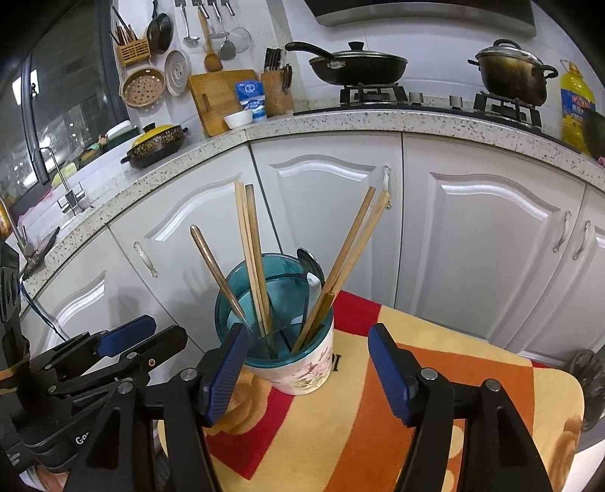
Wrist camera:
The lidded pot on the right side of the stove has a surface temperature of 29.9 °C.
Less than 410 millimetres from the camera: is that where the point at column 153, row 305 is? No.
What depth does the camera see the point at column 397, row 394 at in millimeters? 75 millimetres.
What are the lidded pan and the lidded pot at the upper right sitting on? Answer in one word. Stove
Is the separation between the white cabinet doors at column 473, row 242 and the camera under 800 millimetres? Yes.
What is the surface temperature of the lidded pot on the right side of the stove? The pot's surface temperature is 29.9 °C.
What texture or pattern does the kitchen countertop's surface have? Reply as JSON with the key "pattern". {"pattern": "speckled"}
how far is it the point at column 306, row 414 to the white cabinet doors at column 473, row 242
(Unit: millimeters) 497 millimetres.
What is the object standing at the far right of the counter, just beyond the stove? It is a yellow bottle that looks like cooking oil.
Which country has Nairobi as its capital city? Kenya
